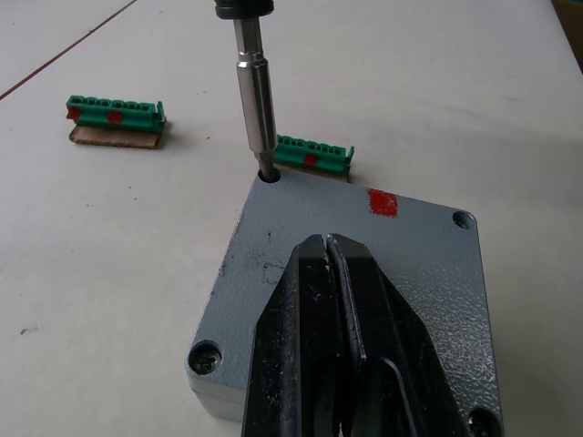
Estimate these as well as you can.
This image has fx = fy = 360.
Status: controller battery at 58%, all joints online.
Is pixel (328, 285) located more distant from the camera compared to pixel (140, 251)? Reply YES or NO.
NO
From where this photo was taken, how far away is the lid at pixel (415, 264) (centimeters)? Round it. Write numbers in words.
eleven centimetres
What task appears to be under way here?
A screw at a corner of the box seems to be getting driven or removed.
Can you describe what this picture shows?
A grey box with screw holes in its corners sits on a pale surface, with black gripper fingers in front, a metal driver tip at one corner and two green connector-like parts behind.
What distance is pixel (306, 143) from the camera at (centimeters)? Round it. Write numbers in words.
nineteen centimetres
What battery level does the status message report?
58%
